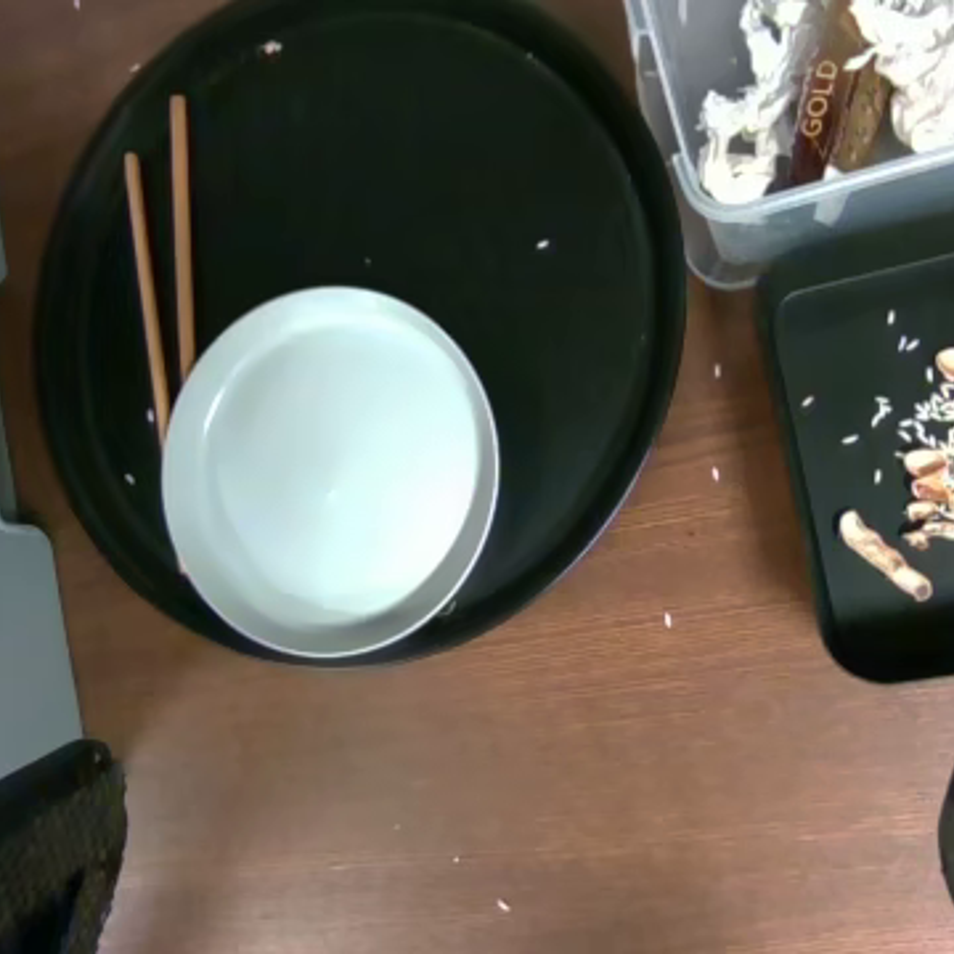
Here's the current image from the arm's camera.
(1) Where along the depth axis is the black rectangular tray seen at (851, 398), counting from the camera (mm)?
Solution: The black rectangular tray seen at (851, 398) lies at roughly 396 mm from the camera.
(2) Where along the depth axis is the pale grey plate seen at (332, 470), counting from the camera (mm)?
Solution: The pale grey plate seen at (332, 470) lies at roughly 451 mm from the camera.
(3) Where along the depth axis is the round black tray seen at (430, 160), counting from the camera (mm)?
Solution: The round black tray seen at (430, 160) lies at roughly 451 mm from the camera.
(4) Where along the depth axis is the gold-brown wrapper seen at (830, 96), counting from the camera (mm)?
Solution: The gold-brown wrapper seen at (830, 96) lies at roughly 373 mm from the camera.
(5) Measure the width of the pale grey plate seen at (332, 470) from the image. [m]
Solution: From the image, the width of the pale grey plate seen at (332, 470) is estimated at 0.176 m.
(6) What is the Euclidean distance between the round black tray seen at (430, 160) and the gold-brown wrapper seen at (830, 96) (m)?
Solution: In the real scene, the round black tray seen at (430, 160) and the gold-brown wrapper seen at (830, 96) are separated by 0.199 m, point to point.
